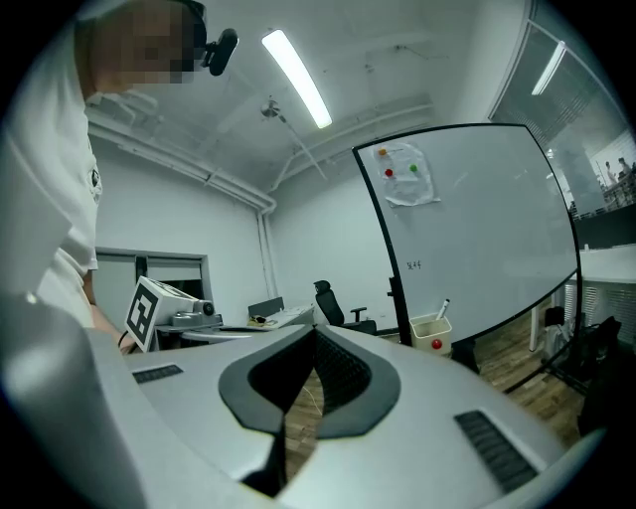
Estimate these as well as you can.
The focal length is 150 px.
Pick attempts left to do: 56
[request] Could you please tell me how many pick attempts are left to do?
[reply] 56 pick attempts
[request] From the camera, how far is the spot at (265, 145)? Tell me briefly.
[reply] Around 7.5 ft.
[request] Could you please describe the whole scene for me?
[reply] This is a wide-angle view of an office-like room with white walls, exposed pipes and a bright ceiling light. A person in a white top stands at the left, a large whiteboard stands to the right, and a black office chair is in the background. The grey gripper's dark-lined jaws fill the lower part of the view.
[request] Has the marker @ (443, 307) got more than 0.82 ft of space between it and the camera?
[reply] yes
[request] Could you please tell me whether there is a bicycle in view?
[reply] No, there isn't.
[request] i need the depth for the spot at (384, 231)
Answer in a sentence.
[reply] The spot at (384, 231) sits about 1.7 ft away.
[request] the depth at the spot at (411, 166)? Tell me briefly.
[reply] Maybe 1.6 ft.
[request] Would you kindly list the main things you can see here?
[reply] Person, whiteboard, office chair, ceiling light, pipes, white box with a black pattern, gripper jaws
